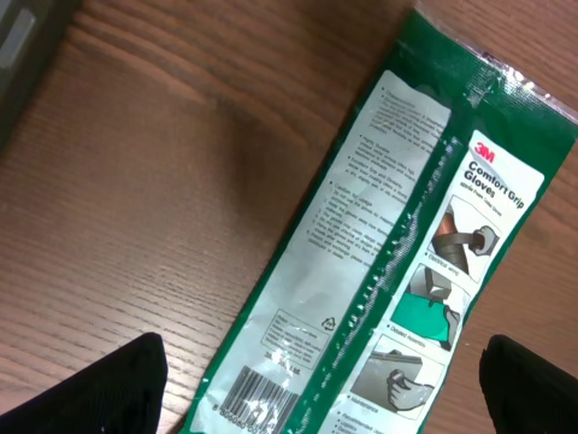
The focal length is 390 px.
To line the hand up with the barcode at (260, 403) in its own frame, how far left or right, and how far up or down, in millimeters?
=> 34 left, then 119 down
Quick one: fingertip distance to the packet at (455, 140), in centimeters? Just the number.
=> 18.9
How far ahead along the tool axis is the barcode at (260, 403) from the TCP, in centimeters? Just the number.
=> 8.1
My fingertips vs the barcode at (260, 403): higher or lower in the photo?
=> higher
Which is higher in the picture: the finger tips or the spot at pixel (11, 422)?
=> the finger tips
